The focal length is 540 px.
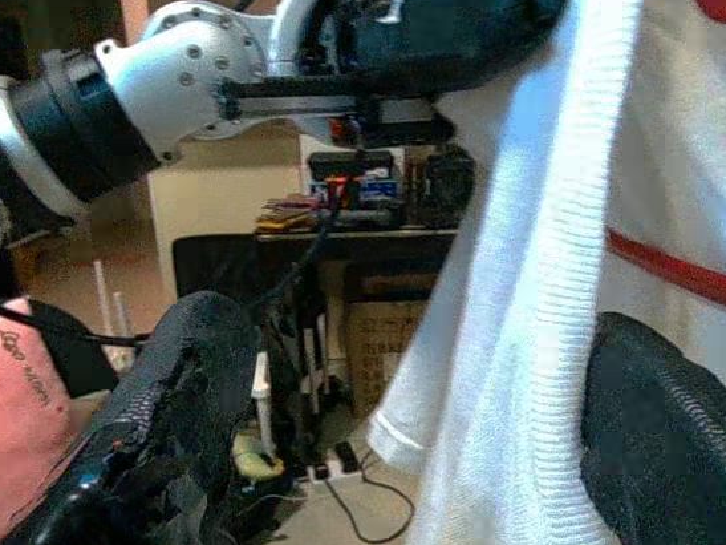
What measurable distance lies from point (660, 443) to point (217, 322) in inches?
2.73

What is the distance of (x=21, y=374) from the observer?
29.07 inches

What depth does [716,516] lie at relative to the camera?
0.059 m

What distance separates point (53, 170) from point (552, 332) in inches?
8.99

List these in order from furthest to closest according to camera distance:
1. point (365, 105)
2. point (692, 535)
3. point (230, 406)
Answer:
point (365, 105) > point (230, 406) > point (692, 535)

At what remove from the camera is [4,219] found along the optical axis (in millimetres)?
234

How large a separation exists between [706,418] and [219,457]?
0.213 ft

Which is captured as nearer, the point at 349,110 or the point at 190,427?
the point at 190,427

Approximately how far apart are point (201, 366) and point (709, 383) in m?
0.070

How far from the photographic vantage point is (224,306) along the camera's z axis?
0.097 metres

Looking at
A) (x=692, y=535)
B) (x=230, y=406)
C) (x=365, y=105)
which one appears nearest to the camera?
(x=692, y=535)

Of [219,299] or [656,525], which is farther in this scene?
[219,299]

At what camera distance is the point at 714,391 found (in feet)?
0.224

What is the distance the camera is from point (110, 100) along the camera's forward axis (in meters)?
0.229

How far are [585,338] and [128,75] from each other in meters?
0.217

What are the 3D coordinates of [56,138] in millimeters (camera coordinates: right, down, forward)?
(-131, -57, 227)

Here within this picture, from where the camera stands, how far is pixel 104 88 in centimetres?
22.8

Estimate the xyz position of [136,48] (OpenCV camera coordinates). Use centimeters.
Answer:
(-9.8, -9.6, 22.8)

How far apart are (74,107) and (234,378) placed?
0.628 feet

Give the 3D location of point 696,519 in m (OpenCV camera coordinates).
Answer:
(0.039, 0.029, 0.062)

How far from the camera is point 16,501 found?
2.230ft

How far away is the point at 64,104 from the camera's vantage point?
0.226 metres
